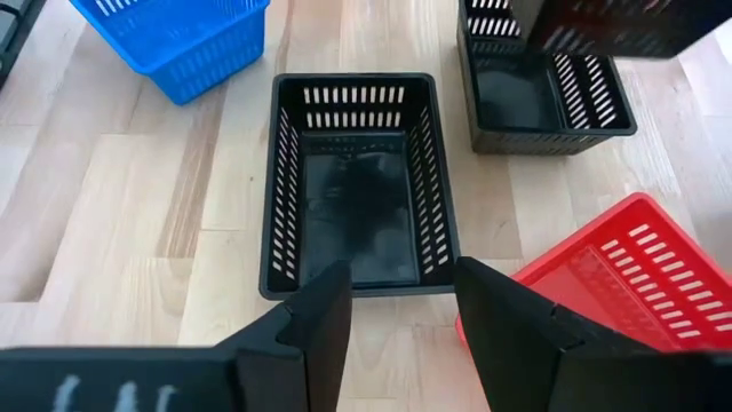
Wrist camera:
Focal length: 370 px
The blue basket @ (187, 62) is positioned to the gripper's left.
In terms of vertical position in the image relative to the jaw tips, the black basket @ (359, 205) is further up.
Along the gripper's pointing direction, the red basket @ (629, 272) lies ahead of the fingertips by 125mm.
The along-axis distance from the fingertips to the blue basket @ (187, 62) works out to 188mm.
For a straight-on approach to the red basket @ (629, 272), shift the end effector 168mm to the right and 74mm down.
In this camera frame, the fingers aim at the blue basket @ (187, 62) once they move up.
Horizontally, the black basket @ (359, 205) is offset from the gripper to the left.
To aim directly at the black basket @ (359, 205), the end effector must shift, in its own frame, down.
